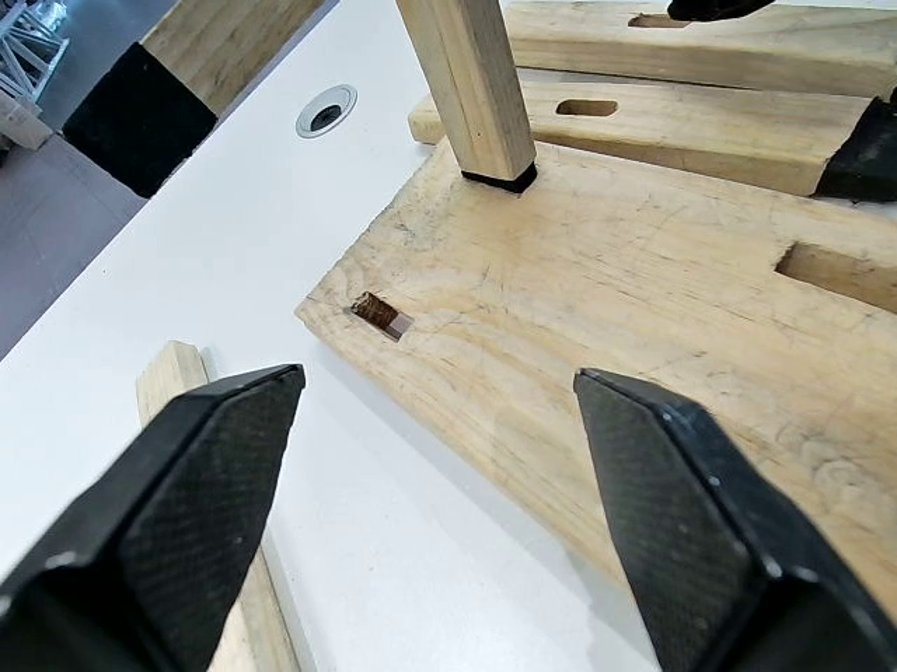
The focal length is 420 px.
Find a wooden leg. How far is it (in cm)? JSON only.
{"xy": [459, 35], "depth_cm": 14.7}
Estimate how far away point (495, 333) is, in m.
0.163
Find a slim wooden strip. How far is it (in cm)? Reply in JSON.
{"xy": [817, 49], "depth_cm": 16.4}
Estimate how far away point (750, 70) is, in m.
0.182
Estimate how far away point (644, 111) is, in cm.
18.8
